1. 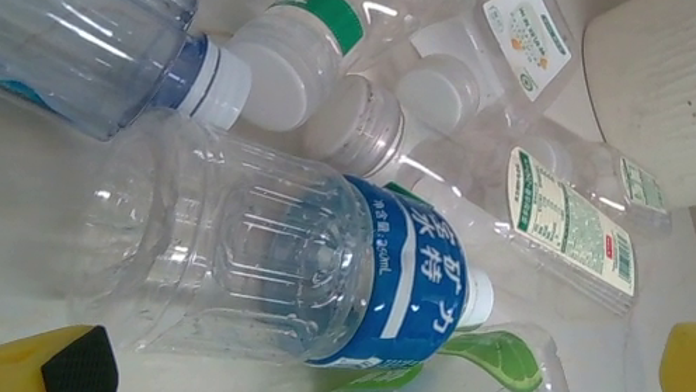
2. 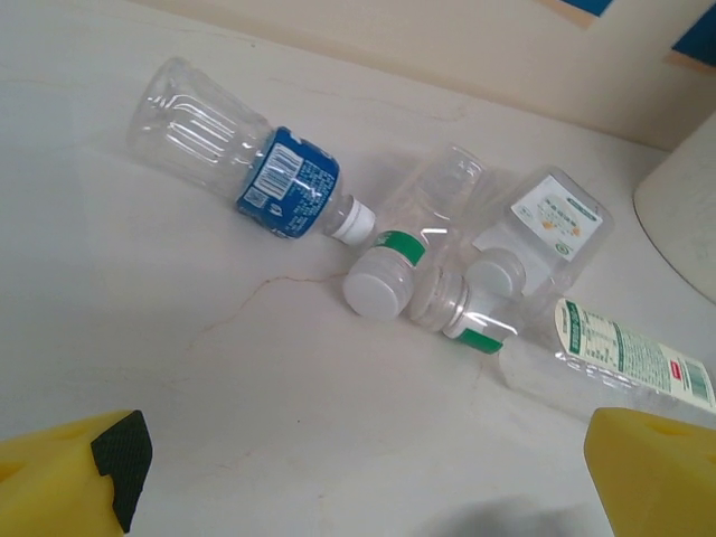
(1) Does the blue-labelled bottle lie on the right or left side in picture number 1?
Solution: left
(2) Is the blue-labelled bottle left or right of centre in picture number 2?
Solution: left
